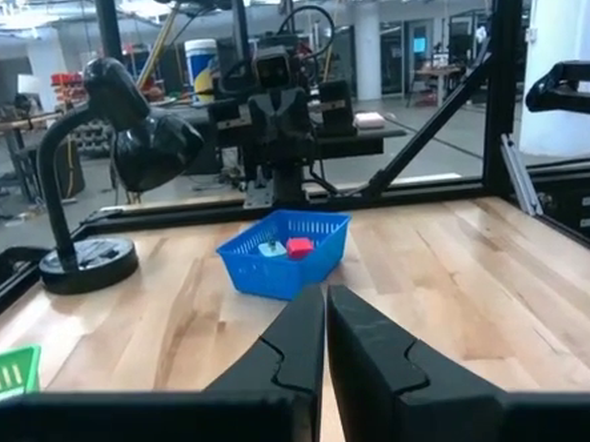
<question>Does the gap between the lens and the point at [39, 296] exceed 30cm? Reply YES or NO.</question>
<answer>YES</answer>
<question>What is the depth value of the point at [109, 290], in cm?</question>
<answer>57.0cm</answer>
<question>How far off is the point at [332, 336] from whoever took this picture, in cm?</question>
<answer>9.1cm</answer>
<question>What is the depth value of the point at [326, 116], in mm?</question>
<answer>652mm</answer>
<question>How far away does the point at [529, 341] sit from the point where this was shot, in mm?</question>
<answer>397mm</answer>
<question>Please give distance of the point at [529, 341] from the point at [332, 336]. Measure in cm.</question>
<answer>37.9cm</answer>
